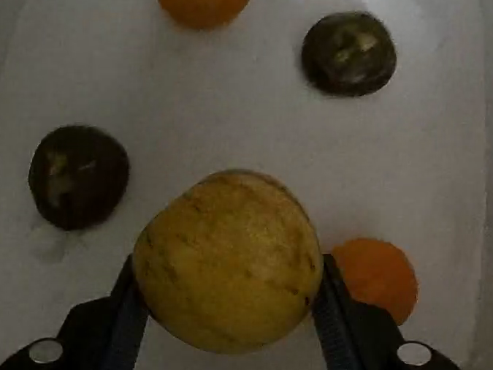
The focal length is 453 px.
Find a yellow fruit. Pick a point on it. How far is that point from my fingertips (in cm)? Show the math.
Where the fingertips would meet: pixel (234, 281), depth: about 12.9 cm
Yellow fruit: pixel (229, 260), depth: about 9.4 cm
Ahead = object depth - fingertip depth = 9.4 - 12.9 = -3.5 cm
Right of the fingertips: about -0.1 cm
Down from the fingertips: about -1.5 cm
Total distance = sqrt(ahead^2 + right^2 + down^2) = sqrt((-3.5)^2 + (-0.1)^2 + (-1.5)^2) = 3.8 cm
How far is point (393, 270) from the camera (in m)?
0.17
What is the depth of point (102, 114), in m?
0.20
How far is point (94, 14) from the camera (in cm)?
21.4
